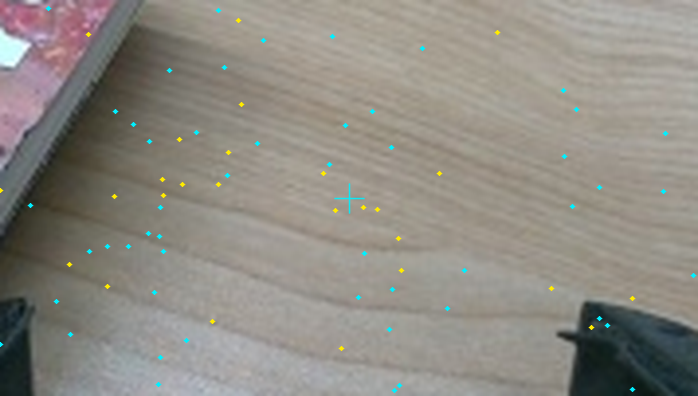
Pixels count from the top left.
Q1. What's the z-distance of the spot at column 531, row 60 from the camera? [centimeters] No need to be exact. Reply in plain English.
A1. The photo places the spot at column 531, row 60 at a depth of 15 cm.

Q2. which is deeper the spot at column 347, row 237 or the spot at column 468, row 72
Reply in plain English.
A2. Of the spot at column 347, row 237 and the spot at column 468, row 72, the one farther from the camera is the spot at column 468, row 72.

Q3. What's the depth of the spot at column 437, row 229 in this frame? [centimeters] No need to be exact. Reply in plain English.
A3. The photo places the spot at column 437, row 229 at a depth of 13 cm.

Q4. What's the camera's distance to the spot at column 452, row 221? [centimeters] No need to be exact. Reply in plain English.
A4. The distance between the lens and the spot at column 452, row 221 is 13 cm.

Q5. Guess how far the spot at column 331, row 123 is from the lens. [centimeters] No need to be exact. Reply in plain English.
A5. The range from the camera to the spot at column 331, row 123 is 14 cm.

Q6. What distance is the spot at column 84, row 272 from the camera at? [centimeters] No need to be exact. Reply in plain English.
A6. The spot at column 84, row 272 appears at a camera distance of 12 cm.

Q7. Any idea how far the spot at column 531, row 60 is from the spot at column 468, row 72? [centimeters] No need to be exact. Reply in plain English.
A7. distance from the spot at column 531, row 60 to the spot at column 468, row 72 is roughly 1 cm

